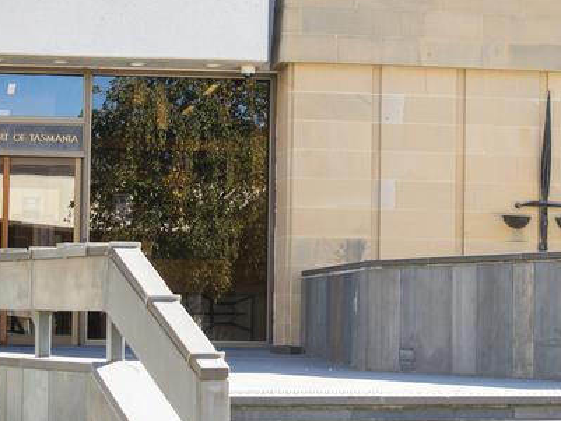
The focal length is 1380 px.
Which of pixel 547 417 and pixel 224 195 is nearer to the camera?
pixel 547 417

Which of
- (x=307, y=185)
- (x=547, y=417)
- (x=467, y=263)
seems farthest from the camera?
(x=307, y=185)

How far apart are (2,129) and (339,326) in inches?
228

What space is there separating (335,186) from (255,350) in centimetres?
243

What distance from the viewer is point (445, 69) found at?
17.9 m

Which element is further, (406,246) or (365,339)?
(406,246)

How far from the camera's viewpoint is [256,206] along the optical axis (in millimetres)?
18582

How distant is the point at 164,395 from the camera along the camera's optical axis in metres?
8.07

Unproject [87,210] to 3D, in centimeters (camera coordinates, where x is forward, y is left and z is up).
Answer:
(1821, 256, 0)

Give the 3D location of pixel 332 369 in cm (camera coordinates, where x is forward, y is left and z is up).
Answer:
(1353, -51, -157)

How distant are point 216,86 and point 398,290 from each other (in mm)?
6332

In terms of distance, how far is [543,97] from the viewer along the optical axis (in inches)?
715

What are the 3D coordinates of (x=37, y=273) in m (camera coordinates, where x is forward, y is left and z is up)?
(10.22, 1.81, -0.47)

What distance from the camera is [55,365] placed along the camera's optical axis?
980cm

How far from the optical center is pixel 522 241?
59.0 feet

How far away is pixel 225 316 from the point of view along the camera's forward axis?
18.5 m

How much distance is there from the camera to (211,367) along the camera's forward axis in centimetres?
749

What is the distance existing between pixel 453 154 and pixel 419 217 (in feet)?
3.12

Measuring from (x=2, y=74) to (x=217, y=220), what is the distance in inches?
136

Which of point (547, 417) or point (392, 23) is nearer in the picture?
point (547, 417)

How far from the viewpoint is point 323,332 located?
625 inches

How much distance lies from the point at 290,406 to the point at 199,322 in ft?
29.7

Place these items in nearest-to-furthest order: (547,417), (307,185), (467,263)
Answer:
(547,417) < (467,263) < (307,185)
